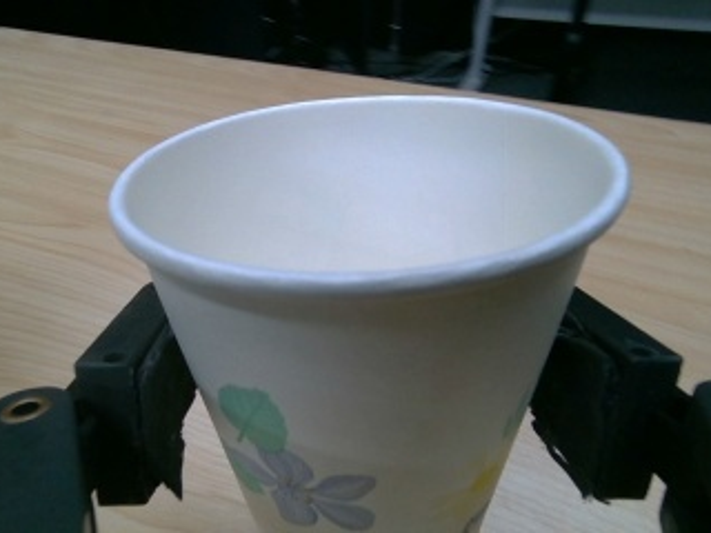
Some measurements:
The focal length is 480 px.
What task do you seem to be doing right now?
gripping a paper cup

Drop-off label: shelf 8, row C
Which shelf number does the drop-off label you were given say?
shelf 8

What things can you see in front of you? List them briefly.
paper cup, wooden table, black gripper fingers

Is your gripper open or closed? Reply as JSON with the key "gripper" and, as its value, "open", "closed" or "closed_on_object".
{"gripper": "closed_on_object"}

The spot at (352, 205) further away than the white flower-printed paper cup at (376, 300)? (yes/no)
yes

